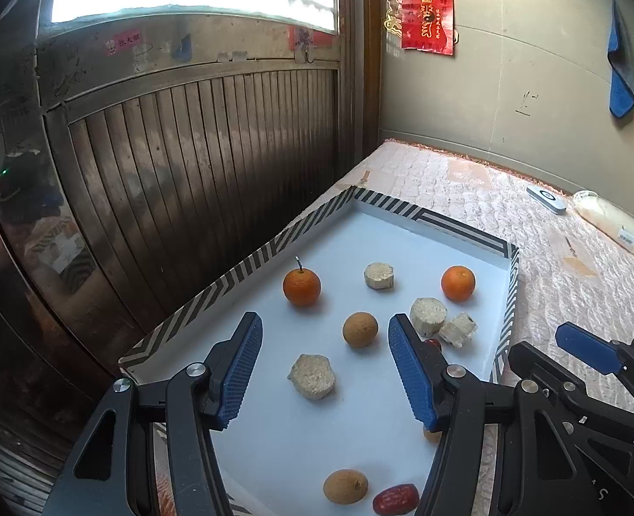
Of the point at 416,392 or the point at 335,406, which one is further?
the point at 335,406

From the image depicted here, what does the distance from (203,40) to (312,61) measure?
0.930 feet

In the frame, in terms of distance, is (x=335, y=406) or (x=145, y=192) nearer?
(x=335, y=406)

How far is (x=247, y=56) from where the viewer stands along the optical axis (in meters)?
0.292

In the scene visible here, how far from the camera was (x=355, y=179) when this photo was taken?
44.3cm

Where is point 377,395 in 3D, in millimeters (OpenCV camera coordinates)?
(42, 98, 169)

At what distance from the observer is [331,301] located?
0.782 feet

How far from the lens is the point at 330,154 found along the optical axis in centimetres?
65.5

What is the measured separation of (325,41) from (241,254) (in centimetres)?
48.9

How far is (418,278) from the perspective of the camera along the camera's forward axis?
25.5 cm

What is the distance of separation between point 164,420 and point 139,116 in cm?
28.1

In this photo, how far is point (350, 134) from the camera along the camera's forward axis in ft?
2.332

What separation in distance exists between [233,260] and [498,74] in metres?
0.861

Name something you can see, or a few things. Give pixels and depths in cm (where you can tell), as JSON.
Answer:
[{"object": "round brown fruit", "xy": [360, 329], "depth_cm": 18.9}, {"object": "tray", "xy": [453, 229], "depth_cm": 27.9}, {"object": "pale cut chunk", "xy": [313, 376], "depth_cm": 16.7}, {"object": "red date", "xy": [396, 499]}, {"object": "stemmed orange", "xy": [302, 287], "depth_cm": 21.7}]

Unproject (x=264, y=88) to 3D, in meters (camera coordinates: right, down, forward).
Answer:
(-0.087, -0.273, 0.364)

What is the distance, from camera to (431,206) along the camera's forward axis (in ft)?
1.214

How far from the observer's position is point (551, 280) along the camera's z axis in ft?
0.788

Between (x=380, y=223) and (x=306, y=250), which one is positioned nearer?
(x=306, y=250)
